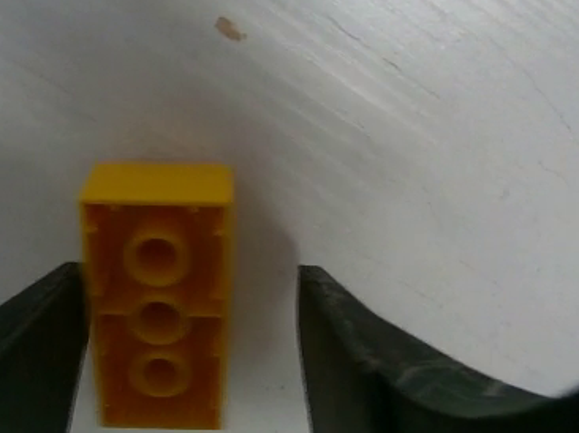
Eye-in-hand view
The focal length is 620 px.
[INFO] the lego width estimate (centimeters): 3.1
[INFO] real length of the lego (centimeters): 6.5
